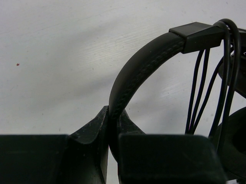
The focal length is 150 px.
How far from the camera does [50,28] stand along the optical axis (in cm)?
27.0

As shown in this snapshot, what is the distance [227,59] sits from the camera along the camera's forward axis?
95mm

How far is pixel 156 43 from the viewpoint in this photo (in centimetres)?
9.7

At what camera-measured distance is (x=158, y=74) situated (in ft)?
1.006

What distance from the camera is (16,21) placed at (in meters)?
0.262

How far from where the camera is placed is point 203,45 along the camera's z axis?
93 mm

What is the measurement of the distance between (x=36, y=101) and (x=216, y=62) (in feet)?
1.225

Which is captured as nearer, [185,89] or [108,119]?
[108,119]

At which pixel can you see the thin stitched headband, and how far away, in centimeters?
(142, 65), 9.5 centimeters

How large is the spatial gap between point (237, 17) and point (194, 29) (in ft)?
1.024

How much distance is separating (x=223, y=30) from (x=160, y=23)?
22.2cm

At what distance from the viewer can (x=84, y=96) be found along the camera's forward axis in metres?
0.296

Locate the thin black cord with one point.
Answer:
(200,92)

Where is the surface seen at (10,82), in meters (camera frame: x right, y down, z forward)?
(-0.203, -0.020, 0.276)

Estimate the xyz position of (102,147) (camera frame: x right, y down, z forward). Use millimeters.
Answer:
(-10, 29, 80)

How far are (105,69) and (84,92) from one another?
0.060m

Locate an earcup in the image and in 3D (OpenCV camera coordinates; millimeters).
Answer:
[235, 145], at (114, 52, 148)

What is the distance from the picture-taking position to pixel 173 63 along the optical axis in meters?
0.307

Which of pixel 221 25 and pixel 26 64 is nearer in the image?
pixel 221 25

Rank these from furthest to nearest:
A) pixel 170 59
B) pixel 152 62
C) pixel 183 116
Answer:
pixel 183 116
pixel 170 59
pixel 152 62
